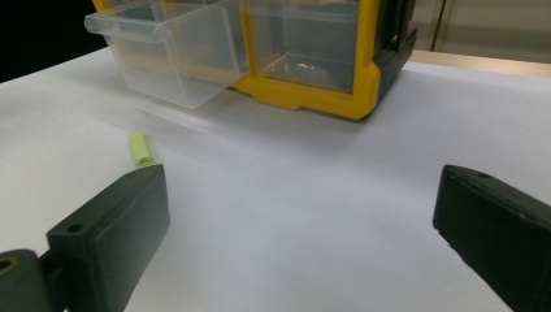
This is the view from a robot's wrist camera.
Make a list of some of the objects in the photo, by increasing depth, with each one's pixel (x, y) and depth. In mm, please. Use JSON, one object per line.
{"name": "small green block", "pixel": [140, 152], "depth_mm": 244}
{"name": "yellow black storage organizer", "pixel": [338, 57], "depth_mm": 248}

